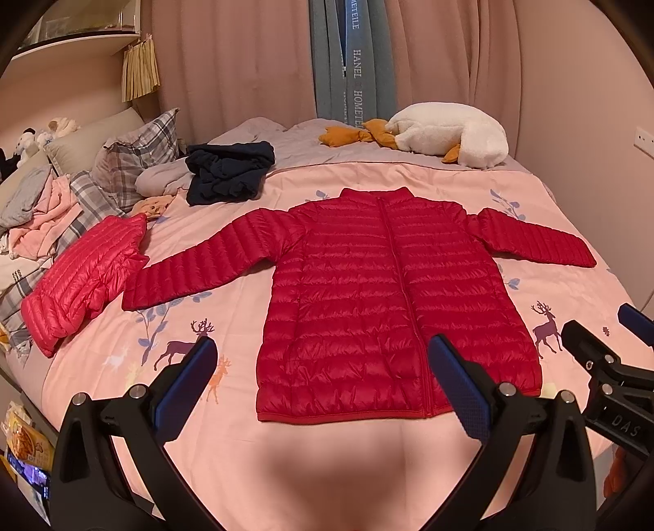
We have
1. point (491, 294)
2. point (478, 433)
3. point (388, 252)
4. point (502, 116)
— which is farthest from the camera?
point (502, 116)

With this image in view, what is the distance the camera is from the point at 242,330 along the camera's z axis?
0.387m

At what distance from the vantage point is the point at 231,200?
2.508ft

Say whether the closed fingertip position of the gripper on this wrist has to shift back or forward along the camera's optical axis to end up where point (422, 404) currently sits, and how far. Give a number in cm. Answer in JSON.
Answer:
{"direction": "forward", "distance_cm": 11.7}

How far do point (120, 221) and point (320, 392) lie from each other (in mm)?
765

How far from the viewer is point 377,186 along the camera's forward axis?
29.75 inches

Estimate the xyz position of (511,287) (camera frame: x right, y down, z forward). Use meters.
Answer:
(0.367, 0.043, 0.397)

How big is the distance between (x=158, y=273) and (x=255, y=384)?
369 mm

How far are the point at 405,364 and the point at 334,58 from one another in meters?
1.489

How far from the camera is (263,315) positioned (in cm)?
41.0

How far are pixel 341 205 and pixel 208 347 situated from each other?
1.851 feet

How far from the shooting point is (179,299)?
17.77 inches

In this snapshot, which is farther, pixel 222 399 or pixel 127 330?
pixel 127 330

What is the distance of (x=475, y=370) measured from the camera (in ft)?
0.252

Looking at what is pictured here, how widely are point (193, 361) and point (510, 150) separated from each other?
1948 millimetres

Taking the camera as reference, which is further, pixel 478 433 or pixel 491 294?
pixel 491 294

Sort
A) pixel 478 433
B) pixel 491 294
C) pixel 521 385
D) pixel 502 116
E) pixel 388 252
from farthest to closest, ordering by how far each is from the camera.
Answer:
pixel 502 116 > pixel 388 252 > pixel 491 294 > pixel 521 385 > pixel 478 433

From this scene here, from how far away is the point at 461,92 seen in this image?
108.2 centimetres

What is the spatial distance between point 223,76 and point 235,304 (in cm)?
146.8

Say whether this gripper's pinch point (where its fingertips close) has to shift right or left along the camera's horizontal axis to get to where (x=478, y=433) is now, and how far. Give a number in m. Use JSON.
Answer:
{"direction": "right", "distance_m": 0.051}

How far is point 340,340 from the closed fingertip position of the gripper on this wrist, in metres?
0.206

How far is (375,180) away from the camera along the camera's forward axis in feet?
2.483

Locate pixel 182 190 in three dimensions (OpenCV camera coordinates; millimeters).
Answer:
(-525, -278, 801)

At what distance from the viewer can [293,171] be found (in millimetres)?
778

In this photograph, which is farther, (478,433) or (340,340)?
(340,340)

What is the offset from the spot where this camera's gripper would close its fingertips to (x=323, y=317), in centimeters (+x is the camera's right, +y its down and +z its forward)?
(-0.1, 4.2, 23.8)

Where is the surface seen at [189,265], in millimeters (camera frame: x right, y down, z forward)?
(-299, -1, 504)
